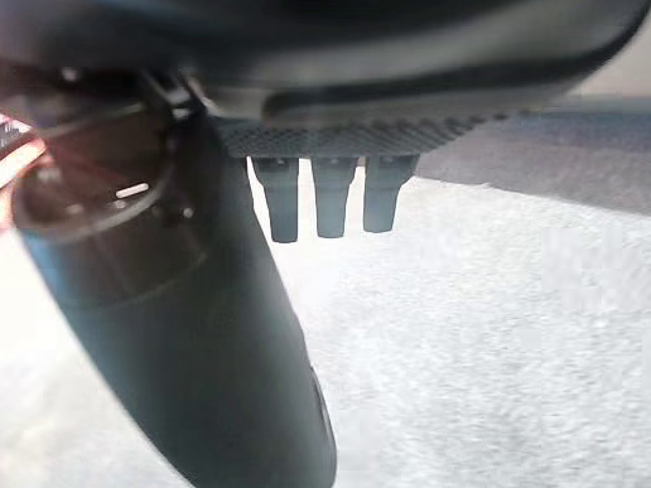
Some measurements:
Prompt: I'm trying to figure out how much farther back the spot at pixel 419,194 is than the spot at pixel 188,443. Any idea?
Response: Approx. 65.6 centimetres.

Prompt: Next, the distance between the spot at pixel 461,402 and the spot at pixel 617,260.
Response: Approx. 24.3 centimetres.

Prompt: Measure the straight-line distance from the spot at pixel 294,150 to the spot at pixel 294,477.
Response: Approx. 7.2 centimetres.

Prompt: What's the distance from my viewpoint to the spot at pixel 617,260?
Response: Approx. 45.7 centimetres.

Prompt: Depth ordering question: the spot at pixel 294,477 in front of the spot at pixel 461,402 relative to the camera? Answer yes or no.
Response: Yes.

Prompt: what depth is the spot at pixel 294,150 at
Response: Approx. 7.5 centimetres.

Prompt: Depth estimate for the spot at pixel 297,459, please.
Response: Approx. 8.2 centimetres.

